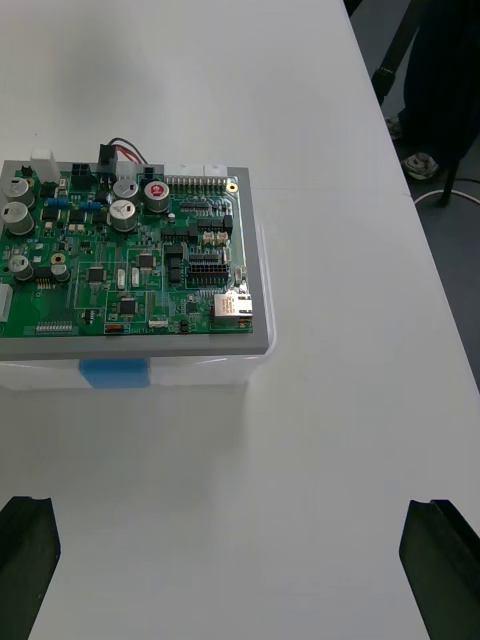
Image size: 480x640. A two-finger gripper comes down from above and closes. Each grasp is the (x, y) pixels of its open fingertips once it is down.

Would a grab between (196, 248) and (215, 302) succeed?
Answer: No

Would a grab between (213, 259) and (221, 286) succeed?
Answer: Yes

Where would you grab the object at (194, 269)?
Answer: [[199, 292], [210, 255]]

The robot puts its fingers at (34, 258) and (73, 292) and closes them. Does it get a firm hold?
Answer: No

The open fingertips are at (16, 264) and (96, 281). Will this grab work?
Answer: No

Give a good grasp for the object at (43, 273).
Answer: [[50, 294], [61, 256]]

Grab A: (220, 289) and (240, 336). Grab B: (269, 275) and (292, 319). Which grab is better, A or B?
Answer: A

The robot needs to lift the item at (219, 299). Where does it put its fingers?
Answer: [[230, 287], [232, 339]]

